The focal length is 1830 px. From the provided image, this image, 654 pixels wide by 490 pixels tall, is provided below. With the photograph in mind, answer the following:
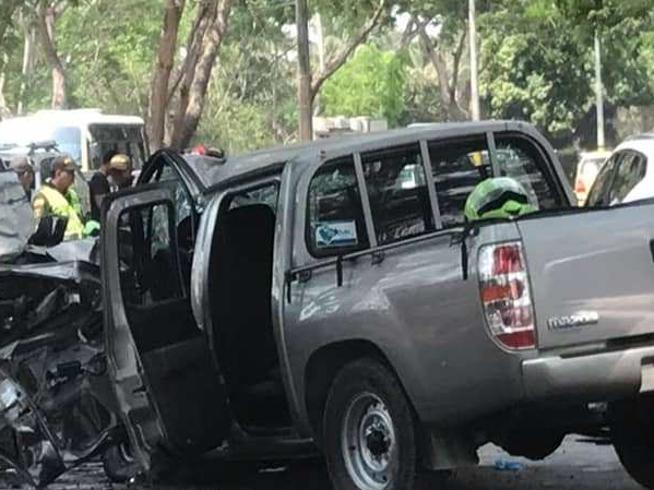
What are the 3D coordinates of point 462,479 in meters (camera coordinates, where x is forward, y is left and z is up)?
(9.33, -0.68, -1.18)

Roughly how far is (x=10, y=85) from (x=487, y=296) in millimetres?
52660

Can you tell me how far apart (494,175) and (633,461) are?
58.5 inches

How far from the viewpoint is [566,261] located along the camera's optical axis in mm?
7117

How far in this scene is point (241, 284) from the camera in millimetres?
8864

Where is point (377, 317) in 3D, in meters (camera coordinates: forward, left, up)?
(7.71, -0.21, -0.30)

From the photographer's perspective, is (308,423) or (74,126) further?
(74,126)

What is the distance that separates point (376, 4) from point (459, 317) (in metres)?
43.6

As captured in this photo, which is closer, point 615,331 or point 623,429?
point 615,331

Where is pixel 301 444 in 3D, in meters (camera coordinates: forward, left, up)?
(8.49, 0.12, -0.92)

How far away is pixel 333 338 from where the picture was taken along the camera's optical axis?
796cm

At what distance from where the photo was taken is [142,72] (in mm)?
71031

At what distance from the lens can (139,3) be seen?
54138mm

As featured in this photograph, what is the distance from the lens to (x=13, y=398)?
8.63 m

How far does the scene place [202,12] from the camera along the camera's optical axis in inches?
1311

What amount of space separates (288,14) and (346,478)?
4972 centimetres

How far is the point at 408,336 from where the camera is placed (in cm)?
753

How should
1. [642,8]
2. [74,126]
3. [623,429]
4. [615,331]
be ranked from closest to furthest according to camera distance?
1. [615,331]
2. [623,429]
3. [642,8]
4. [74,126]

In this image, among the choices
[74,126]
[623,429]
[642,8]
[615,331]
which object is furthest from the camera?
[74,126]

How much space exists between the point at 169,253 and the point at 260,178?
24.4 inches

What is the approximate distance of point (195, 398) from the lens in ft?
27.9

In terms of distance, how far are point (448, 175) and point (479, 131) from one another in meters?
0.25
